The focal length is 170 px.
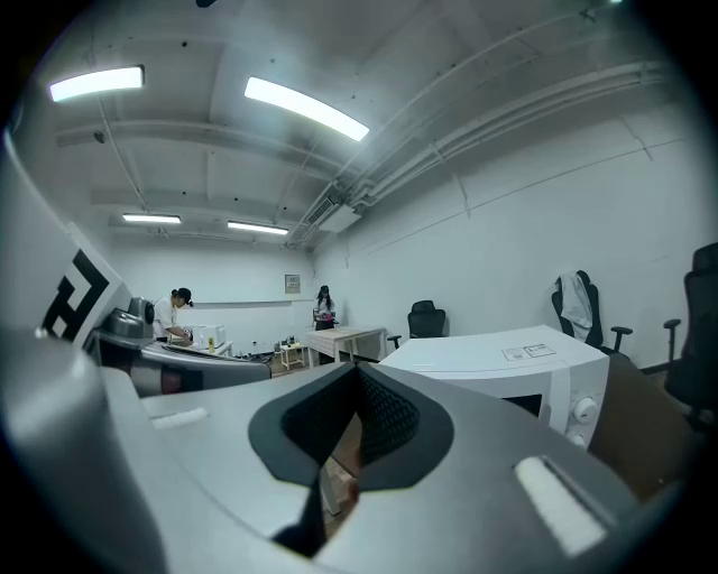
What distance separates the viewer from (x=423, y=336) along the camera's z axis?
6.581 ft

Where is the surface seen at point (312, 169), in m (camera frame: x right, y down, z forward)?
(-0.767, -1.807, 2.409)

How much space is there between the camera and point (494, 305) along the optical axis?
1586mm

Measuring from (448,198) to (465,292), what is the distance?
125.7 cm

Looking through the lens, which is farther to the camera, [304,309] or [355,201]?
[304,309]

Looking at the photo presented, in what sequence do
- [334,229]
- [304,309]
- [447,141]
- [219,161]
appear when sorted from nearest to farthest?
1. [447,141]
2. [219,161]
3. [334,229]
4. [304,309]

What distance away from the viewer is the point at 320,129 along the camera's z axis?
73.68 inches

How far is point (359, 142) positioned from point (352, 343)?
364.5cm

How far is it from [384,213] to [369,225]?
1.397ft

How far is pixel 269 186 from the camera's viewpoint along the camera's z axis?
2699 millimetres

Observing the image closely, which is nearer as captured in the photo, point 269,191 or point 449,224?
point 449,224

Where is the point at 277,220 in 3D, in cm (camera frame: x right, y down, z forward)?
(-186.9, -139.1, 352.3)

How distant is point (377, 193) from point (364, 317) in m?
2.274

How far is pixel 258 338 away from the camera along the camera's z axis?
3.945 meters

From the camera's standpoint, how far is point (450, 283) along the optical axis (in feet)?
6.622

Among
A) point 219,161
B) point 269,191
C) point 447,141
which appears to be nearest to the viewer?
point 447,141

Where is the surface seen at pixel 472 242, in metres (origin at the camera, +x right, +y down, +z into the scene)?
(1.352, -0.463, 1.790)

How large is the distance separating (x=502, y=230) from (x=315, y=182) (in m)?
3.002

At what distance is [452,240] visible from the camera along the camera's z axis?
6.544 feet

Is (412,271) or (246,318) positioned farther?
(246,318)

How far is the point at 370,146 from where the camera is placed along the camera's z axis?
220.4cm

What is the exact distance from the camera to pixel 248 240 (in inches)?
155.31

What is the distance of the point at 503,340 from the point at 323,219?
11.068 ft
